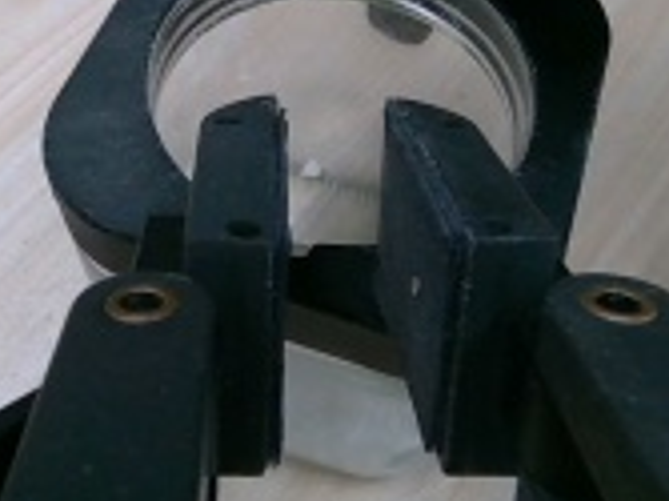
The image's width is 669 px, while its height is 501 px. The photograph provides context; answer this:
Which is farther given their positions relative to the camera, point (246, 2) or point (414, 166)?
point (246, 2)

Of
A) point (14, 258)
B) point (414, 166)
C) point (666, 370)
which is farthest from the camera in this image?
point (14, 258)

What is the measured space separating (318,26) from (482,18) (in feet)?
0.09

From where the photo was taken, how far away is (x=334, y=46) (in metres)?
0.15

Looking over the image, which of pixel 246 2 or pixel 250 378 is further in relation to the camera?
pixel 246 2

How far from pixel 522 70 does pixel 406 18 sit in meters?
0.02

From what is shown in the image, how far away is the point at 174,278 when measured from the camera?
0.08 metres

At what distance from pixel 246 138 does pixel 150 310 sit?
3.0 centimetres

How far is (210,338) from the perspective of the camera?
0.07m

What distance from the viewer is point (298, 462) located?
0.18m

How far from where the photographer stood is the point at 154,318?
0.238ft

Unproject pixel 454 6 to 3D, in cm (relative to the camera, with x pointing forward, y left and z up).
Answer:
(14.4, -2.0, 4.1)

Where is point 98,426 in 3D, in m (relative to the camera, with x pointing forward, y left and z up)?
(0.061, 0.017, -0.012)

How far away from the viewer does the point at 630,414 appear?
0.06 m

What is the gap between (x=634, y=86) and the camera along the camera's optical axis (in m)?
0.24

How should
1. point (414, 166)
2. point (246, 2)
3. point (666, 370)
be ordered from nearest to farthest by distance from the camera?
point (666, 370)
point (414, 166)
point (246, 2)

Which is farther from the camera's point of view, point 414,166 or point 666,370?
point 414,166

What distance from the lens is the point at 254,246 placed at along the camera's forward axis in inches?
3.14

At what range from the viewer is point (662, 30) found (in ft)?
0.82

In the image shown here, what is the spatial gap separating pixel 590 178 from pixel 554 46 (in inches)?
3.72

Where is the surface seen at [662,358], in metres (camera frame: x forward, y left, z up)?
(0.070, -0.025, -0.008)

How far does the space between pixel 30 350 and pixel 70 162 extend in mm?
98
